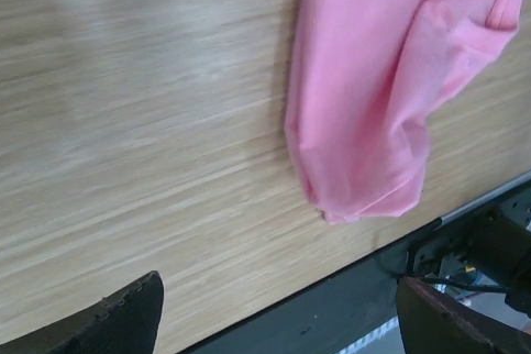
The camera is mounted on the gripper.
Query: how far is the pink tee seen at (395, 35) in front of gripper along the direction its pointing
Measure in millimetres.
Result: about 163mm
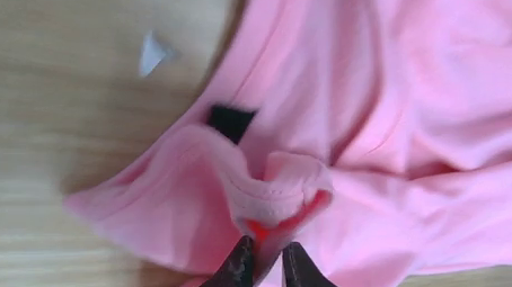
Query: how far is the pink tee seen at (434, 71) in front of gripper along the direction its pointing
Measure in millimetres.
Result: about 96mm
